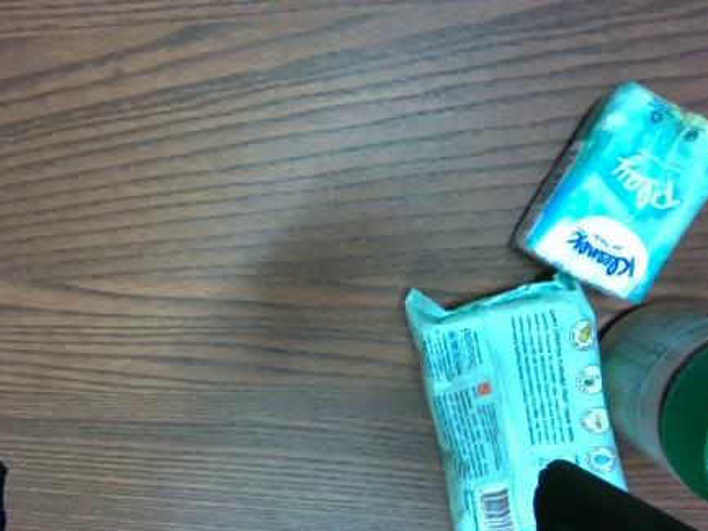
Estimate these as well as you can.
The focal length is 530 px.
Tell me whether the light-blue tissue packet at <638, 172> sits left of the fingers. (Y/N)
N
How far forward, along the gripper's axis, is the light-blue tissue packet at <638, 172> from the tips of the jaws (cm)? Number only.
13.5
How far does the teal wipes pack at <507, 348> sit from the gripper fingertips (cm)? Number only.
15.6
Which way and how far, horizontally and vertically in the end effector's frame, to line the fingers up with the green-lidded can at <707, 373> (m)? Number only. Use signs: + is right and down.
(+0.137, +0.023)
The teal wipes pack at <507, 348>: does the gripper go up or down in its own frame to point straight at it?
down
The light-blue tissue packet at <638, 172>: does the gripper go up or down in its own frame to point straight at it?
up
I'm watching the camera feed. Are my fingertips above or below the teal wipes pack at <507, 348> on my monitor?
below
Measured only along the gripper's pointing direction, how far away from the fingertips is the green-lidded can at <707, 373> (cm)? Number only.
7.3
